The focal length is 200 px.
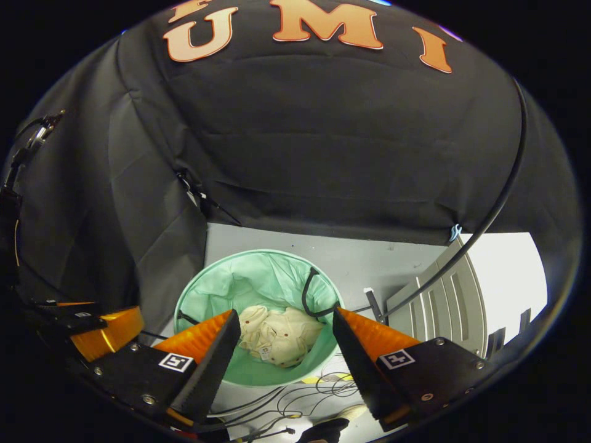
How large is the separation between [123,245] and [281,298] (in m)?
0.738

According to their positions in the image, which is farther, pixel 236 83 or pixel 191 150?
pixel 191 150

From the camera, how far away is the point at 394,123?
576 mm

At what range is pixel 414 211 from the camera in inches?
35.32

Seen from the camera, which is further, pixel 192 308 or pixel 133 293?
pixel 133 293

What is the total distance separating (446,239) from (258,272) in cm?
123.2

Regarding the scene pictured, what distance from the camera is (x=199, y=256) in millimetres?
1033

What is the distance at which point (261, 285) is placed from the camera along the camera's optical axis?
554 millimetres

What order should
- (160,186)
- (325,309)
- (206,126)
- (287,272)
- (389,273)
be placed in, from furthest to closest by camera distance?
(389,273) > (160,186) > (206,126) > (287,272) > (325,309)

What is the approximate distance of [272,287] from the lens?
551 mm

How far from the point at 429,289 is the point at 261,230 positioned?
3.025 feet

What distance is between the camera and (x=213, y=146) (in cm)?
70.9

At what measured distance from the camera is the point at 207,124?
628mm

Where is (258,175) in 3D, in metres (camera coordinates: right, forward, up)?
(-0.156, 0.819, 0.225)

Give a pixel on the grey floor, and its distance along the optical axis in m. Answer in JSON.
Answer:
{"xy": [367, 258], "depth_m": 1.039}

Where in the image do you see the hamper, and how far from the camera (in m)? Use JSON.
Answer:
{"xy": [207, 289], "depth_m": 0.465}

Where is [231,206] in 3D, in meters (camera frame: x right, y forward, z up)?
(-0.334, 0.985, 0.091)

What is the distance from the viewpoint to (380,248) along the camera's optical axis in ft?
3.543

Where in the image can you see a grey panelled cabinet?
(457, 307)

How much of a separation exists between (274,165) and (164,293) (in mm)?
920
